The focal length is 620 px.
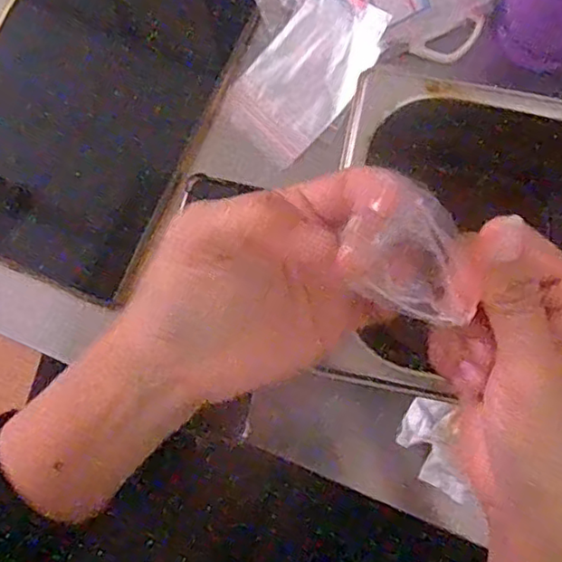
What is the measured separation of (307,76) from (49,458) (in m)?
0.305

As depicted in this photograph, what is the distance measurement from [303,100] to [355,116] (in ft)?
0.345

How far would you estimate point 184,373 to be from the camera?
0.235 metres

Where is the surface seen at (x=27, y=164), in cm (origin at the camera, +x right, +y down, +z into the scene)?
(-19.0, -8.8, 47.0)

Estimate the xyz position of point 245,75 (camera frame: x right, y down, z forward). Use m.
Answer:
(-0.025, -0.149, 0.443)

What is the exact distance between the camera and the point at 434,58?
0.450 m

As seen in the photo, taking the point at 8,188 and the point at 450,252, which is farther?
the point at 8,188

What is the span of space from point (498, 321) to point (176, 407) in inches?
4.92

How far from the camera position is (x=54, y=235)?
0.494 meters

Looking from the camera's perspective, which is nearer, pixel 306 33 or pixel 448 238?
pixel 448 238

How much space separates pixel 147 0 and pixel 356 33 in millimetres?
176

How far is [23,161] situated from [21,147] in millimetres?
11

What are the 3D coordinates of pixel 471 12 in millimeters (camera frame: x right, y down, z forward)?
(142, -200, 447)

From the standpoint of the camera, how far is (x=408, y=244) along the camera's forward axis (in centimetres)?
19.3

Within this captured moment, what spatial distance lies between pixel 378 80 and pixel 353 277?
0.625ft

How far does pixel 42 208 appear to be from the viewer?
48.6 centimetres

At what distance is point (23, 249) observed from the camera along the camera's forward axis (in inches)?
18.96

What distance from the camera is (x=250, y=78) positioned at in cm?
44.3

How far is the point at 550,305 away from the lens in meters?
0.195

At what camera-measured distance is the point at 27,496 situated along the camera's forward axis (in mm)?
256

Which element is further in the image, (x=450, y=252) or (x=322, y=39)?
(x=322, y=39)
